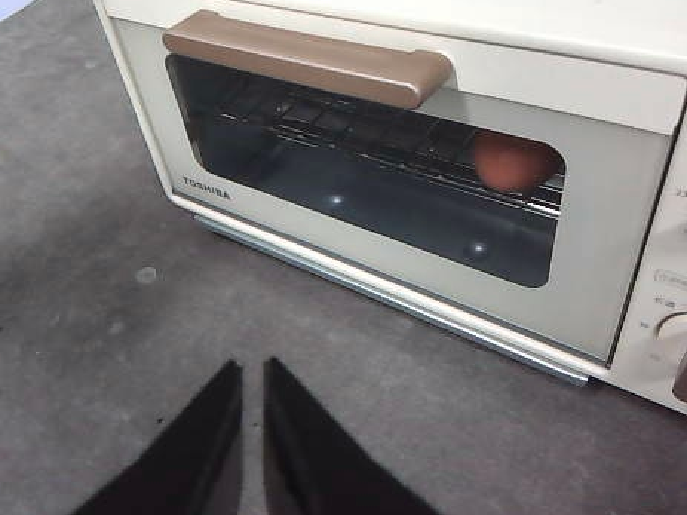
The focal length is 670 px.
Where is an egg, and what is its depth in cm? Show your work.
Pixel: (512, 165)
Edge pixels: (474, 157), (554, 174)
Size in pixels = √((554 - 474)² + (174 - 157)²) = 82 px
Physical size ≈ 3.9 cm
Depth = focal length × physical size / size in pixels = 670 × 3.9 / 82 = 31.9 cm
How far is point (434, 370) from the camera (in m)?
0.378
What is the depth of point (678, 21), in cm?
22.7
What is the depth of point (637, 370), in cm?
30.9
